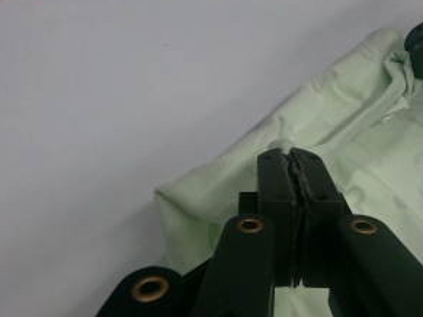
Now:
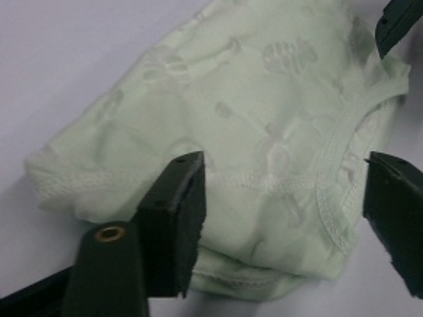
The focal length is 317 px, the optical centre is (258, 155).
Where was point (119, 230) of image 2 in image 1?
on the gripper
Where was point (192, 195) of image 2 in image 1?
on the gripper
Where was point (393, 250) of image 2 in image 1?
on the gripper
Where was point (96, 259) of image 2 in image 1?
on the gripper
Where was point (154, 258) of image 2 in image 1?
on the gripper
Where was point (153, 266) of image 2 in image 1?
on the gripper
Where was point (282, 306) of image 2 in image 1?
out of view
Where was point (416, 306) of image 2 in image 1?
out of view
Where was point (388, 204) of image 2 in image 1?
on the gripper
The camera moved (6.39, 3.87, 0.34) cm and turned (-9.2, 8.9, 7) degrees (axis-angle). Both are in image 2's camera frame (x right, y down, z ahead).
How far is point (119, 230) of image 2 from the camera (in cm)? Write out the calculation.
In image 1: it moves with the camera, so can't triangulate
Depth by eye ≈ 6.6 cm
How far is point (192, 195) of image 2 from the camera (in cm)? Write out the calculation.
In image 1: it moves with the camera, so can't triangulate
Depth by eye ≈ 8.1 cm
